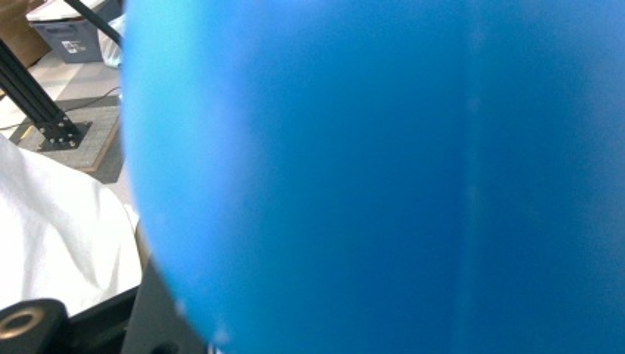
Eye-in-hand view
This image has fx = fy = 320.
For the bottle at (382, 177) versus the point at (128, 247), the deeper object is the point at (128, 247).
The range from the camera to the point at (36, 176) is 350 millimetres.
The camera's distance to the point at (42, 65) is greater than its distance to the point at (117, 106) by 333 millimetres.
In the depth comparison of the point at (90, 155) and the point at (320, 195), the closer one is the point at (320, 195).
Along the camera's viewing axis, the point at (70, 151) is 1293 millimetres out.
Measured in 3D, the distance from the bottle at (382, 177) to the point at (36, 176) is 438 millimetres.
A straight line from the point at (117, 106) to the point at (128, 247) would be 1365 millimetres long.
